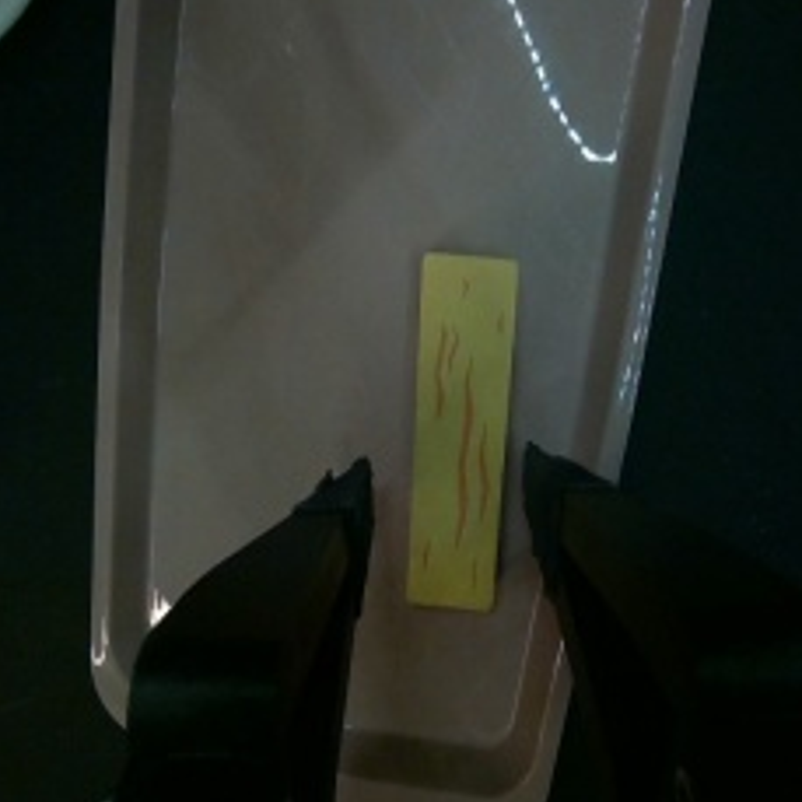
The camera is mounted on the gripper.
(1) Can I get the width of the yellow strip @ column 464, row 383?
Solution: Roughly 26 millimetres
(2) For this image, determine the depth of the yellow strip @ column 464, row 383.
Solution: Roughly 150 millimetres
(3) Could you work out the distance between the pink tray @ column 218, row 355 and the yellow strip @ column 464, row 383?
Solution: Roughly 72 millimetres
